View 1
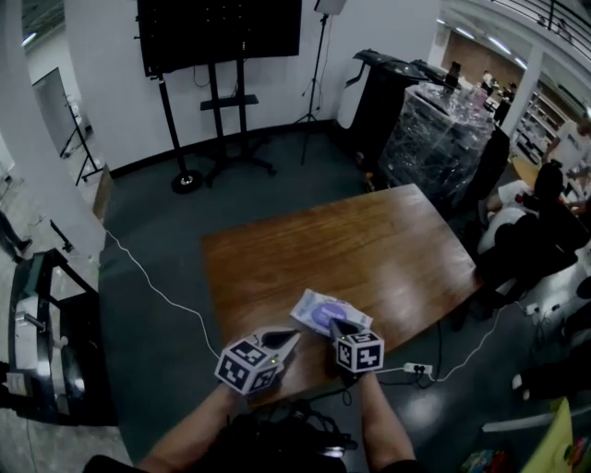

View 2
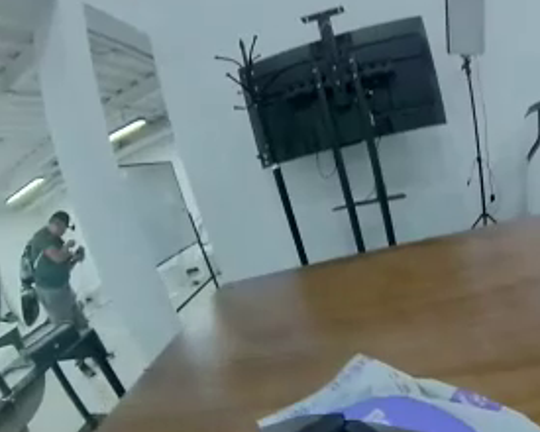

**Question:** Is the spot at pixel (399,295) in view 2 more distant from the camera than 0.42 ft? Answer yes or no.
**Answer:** yes

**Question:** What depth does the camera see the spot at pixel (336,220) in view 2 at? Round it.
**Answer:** roughly 7 ft

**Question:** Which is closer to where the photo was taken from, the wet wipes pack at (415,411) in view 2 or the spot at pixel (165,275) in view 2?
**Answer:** the wet wipes pack at (415,411) in view 2

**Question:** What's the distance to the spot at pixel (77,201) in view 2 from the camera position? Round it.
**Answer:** roughly 5 ft

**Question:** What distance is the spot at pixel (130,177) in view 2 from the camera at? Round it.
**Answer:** roughly 9 ft

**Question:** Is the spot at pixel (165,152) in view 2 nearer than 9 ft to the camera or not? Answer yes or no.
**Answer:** no

